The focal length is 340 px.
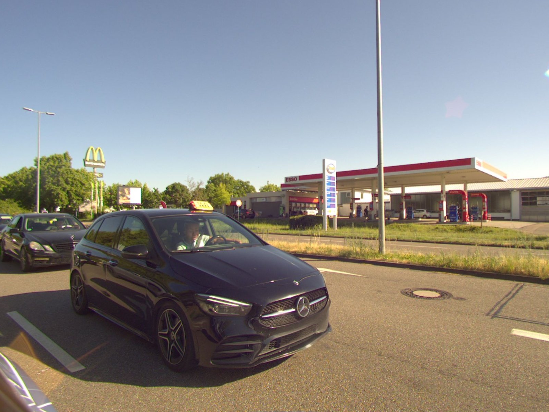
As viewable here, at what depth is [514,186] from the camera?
160ft

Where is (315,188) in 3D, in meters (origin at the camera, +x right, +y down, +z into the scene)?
(6.11, -2.51, 50.53)

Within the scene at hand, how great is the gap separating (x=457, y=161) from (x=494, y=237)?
11481mm

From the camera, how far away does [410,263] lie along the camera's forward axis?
8.53 m

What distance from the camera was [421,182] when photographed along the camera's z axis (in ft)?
142

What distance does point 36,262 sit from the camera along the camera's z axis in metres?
8.84

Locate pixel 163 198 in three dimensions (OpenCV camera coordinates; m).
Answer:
(-22.71, -1.42, 71.35)

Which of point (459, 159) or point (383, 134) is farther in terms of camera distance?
point (459, 159)

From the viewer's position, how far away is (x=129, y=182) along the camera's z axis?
72.0 m

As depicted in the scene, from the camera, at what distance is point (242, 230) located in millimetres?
4871

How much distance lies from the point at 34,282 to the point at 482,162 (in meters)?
35.2

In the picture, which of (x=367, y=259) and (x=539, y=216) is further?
(x=539, y=216)

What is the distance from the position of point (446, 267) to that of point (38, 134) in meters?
34.8

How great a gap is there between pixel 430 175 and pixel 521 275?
104 ft

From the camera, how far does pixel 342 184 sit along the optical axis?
46584 mm

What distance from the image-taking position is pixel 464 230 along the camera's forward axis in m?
27.1

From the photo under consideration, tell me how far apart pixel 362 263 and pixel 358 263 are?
0.39ft

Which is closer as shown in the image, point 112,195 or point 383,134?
point 383,134

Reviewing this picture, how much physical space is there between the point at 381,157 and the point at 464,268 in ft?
12.0

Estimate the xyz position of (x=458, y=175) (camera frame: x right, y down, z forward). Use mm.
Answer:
(20129, -3180, 36621)

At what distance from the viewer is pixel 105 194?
78.1 meters

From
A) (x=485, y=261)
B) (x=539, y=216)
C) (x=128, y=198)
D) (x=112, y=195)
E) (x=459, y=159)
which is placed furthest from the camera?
(x=112, y=195)

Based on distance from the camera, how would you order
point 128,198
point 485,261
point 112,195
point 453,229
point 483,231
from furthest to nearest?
point 112,195 > point 128,198 > point 453,229 > point 483,231 > point 485,261
